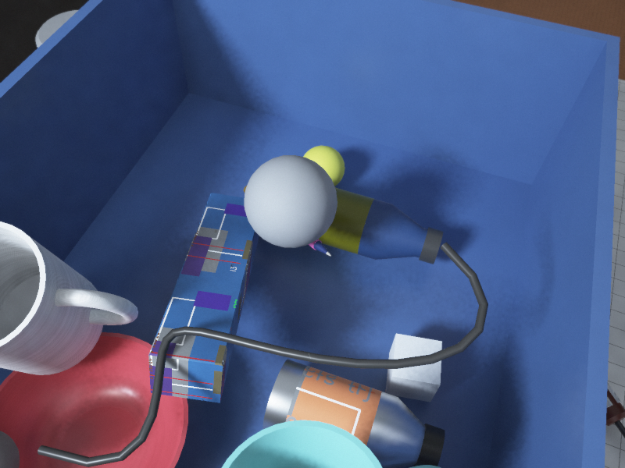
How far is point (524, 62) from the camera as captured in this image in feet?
1.545

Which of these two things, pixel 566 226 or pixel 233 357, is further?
pixel 233 357

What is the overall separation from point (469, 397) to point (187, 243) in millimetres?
273

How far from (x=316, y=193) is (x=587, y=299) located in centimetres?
17.5

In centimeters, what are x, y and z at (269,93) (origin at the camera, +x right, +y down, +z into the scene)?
(-4.6, -14.8, 59.4)

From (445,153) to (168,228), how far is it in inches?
11.22

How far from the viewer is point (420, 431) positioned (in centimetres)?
37.9

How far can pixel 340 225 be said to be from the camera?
1.565 feet

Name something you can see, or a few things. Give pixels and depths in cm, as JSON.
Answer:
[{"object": "cube", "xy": [416, 377], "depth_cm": 40.7}, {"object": "mug", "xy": [49, 318], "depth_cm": 31.7}]

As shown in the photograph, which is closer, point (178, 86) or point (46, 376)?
point (46, 376)

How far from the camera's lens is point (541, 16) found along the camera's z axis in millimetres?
2089

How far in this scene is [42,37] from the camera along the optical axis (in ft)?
1.676

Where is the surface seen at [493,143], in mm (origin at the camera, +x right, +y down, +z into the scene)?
(175, -88, 546)

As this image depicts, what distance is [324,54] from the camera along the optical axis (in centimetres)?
53.2

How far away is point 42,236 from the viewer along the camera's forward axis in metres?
0.458

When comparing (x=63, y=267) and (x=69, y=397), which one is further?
(x=69, y=397)

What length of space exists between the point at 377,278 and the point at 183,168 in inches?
8.84

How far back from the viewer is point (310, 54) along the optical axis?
0.538 meters
